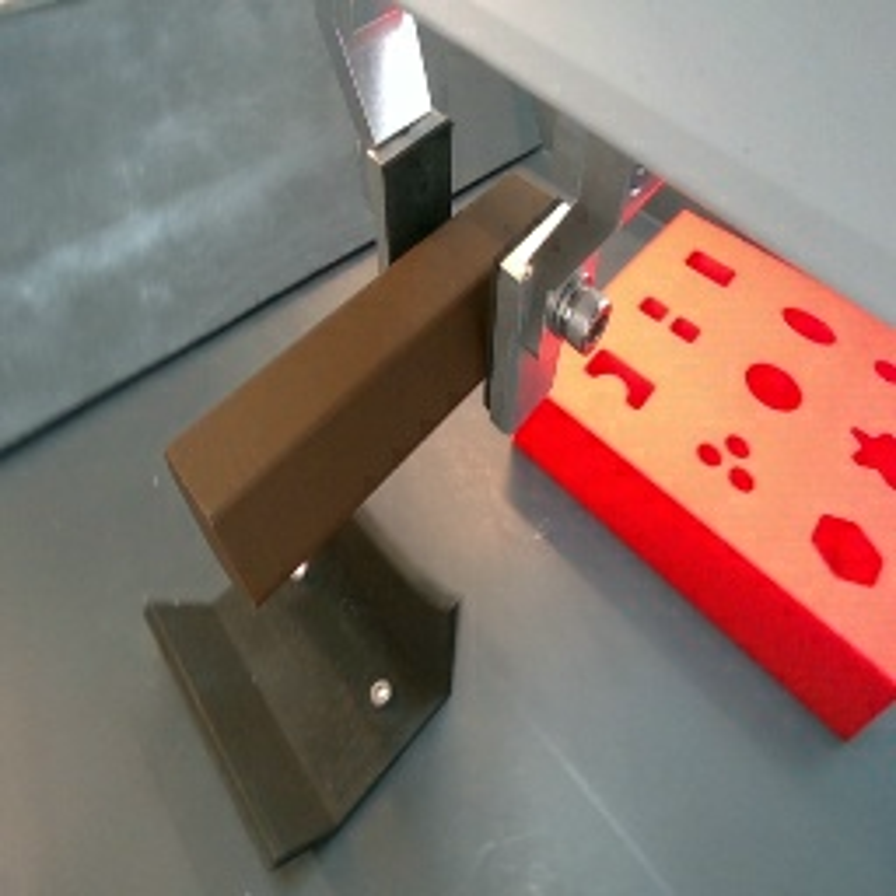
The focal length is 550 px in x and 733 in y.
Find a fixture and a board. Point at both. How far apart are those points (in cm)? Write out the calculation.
Fixture: at (313, 698), depth ≈ 28.3 cm
Board: at (740, 439), depth ≈ 33.1 cm
Gap in the image plane ≈ 26.9 cm
Depth gap = 33.1 - 28.3 = 4.8 cm
Distance = √(gap in the image plane² + depth gap²) = √(26.9² + 4.8²) = 27.3 cm
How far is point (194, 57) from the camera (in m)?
0.434
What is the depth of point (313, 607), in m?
0.310
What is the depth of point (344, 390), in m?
0.112
